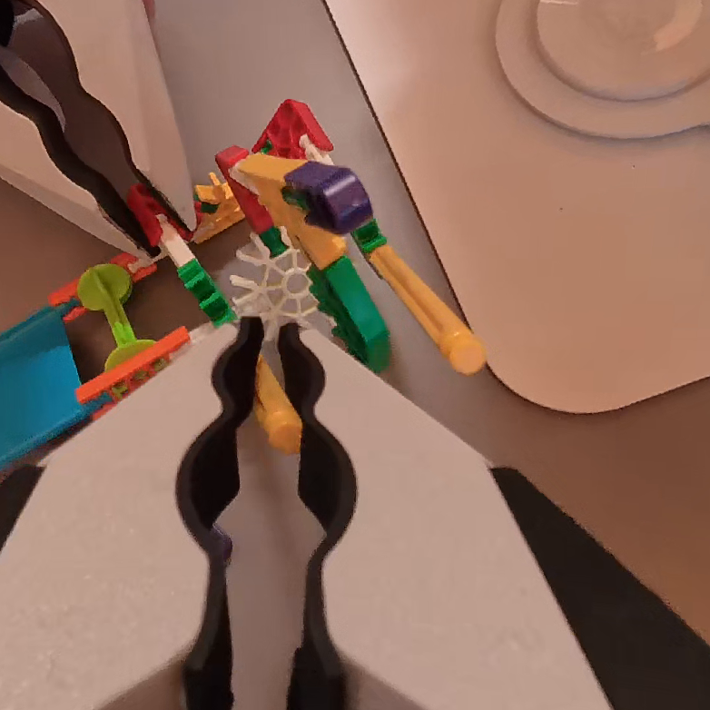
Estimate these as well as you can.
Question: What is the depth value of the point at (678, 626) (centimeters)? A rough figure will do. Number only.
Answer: 8

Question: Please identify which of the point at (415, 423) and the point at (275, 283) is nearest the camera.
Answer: point at (415, 423)

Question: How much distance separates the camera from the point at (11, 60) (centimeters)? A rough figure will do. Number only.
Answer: 23

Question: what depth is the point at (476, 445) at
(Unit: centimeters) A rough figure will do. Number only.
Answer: 22

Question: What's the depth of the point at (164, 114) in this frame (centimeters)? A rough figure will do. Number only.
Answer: 20

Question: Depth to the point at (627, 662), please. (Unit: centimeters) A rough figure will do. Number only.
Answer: 7

